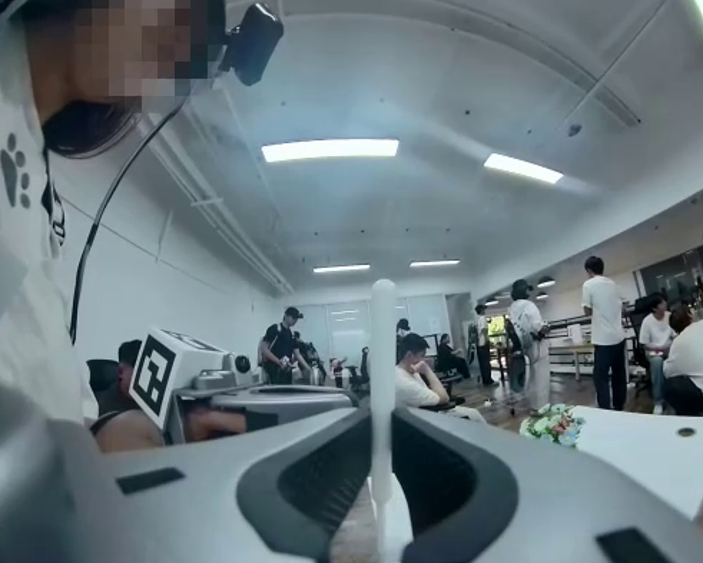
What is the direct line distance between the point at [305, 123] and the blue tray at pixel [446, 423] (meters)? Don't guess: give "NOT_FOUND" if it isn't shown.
NOT_FOUND
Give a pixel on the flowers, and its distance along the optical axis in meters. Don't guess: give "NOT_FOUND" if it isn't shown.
[551, 424], 0.30 m
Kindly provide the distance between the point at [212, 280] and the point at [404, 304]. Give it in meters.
roughly 4.29 m
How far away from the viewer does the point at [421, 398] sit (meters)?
roughly 1.37 m
